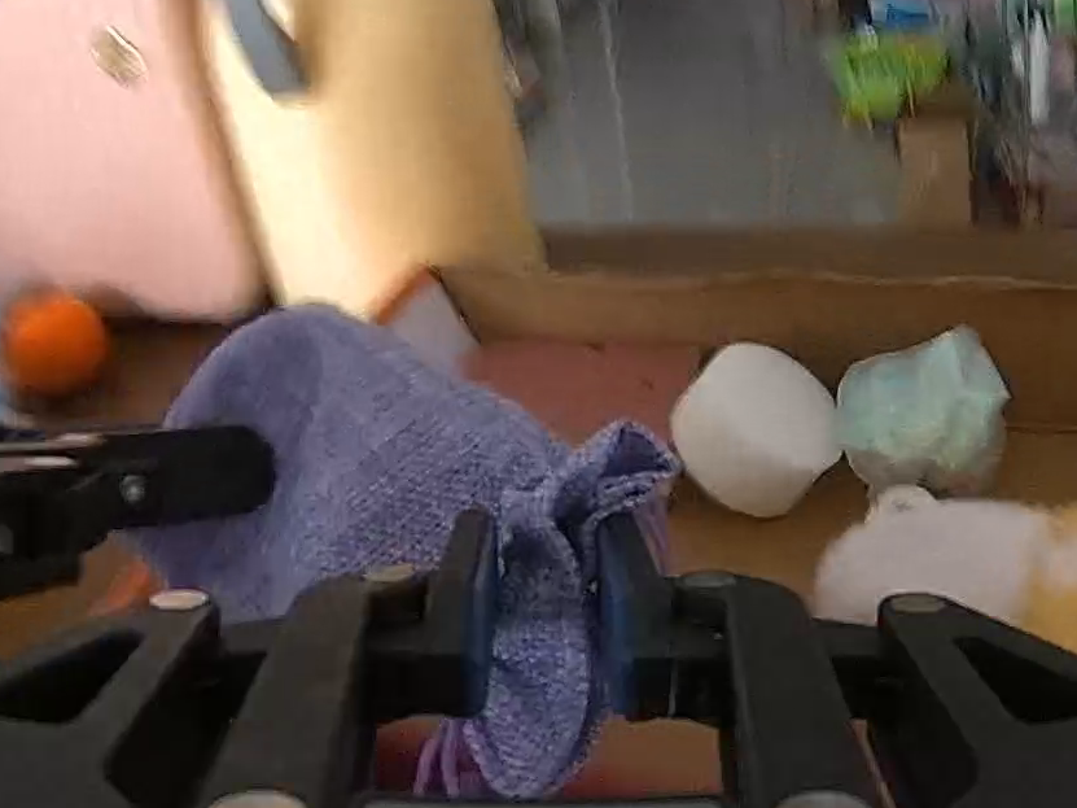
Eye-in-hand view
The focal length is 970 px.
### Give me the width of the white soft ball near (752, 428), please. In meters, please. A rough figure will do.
Looks like 0.06 meters.

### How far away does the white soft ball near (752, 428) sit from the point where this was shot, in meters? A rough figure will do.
Depth: 0.33 meters.

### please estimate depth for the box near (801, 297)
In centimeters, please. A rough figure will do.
Somewhere near 37 centimeters.

